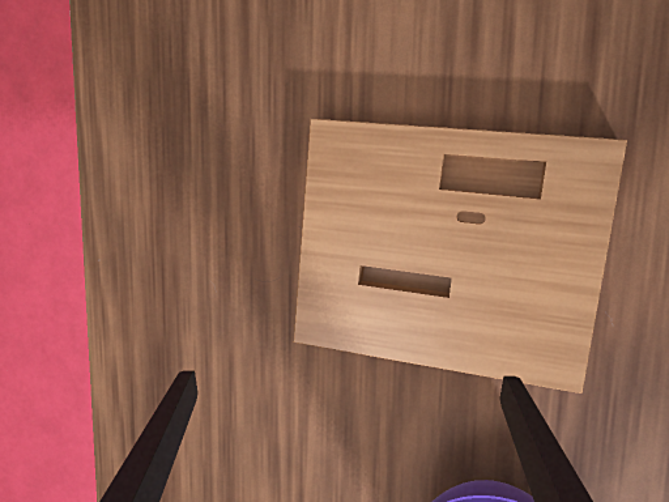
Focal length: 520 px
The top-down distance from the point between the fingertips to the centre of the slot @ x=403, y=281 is 13 mm.
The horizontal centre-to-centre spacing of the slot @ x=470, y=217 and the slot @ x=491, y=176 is 23 mm.
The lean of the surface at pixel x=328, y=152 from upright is 90 deg.
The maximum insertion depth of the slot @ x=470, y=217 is 4 mm.
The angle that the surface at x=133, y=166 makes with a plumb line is 90 deg.
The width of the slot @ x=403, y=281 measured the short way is 11 mm.
